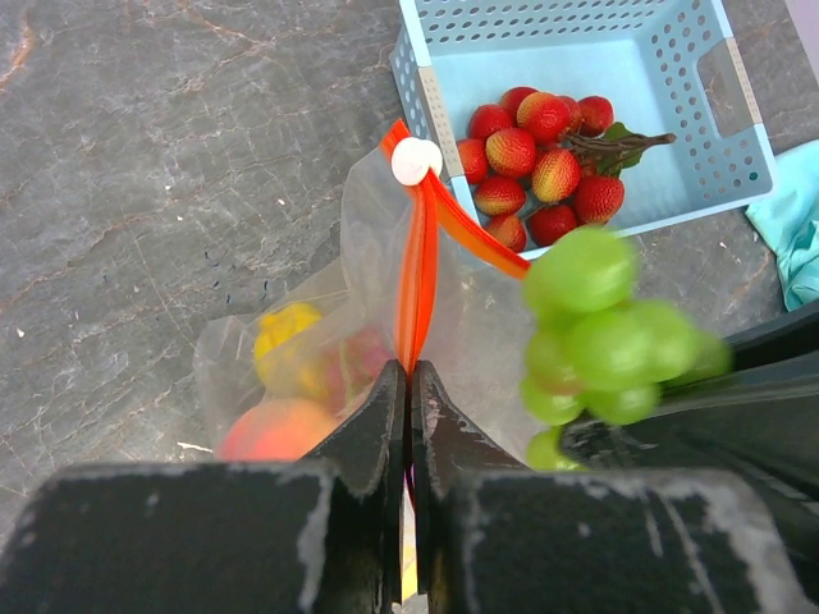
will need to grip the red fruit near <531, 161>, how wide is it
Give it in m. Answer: 0.038 m
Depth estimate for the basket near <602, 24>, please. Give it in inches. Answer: 18.1 in
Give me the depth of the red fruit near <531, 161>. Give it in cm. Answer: 38.2 cm
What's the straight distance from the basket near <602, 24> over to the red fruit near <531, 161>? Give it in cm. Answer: 18.8 cm
